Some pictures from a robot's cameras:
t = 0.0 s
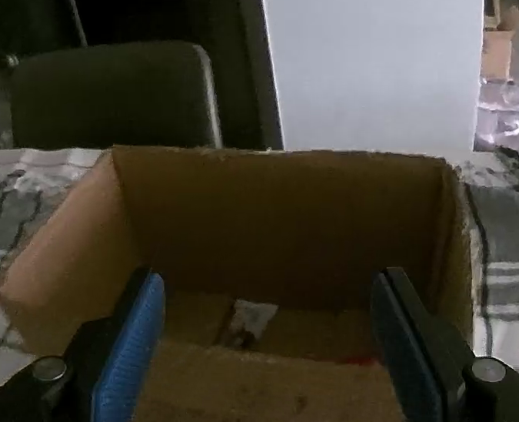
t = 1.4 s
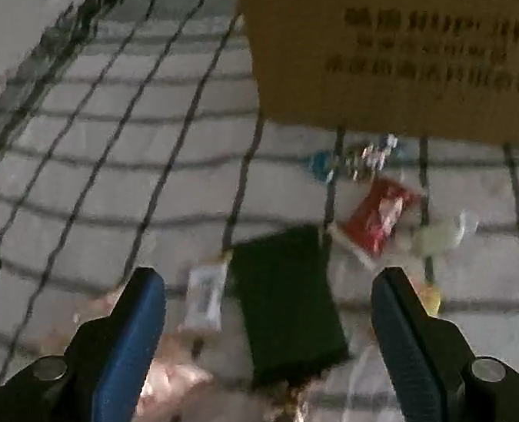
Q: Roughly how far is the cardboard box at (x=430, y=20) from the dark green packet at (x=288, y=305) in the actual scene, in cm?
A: About 17.0 cm.
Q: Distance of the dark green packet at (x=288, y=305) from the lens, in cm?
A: Close to 24.1 cm.
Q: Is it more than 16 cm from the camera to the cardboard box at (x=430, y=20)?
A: yes
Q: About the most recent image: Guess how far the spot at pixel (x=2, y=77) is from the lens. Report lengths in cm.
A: About 48.8 cm.
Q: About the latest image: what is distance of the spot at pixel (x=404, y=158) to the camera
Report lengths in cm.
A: Roughly 29.8 cm from the viewpoint.
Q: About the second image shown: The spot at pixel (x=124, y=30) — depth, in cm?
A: The spot at pixel (x=124, y=30) sits about 49.5 cm away.
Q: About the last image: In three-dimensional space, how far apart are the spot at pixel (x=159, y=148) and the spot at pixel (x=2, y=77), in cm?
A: Around 29.0 cm.
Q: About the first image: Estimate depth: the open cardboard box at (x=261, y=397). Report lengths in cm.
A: Its depth is about 18.9 cm.
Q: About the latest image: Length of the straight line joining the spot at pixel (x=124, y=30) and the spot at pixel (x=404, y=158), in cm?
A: I get 36.0 cm.
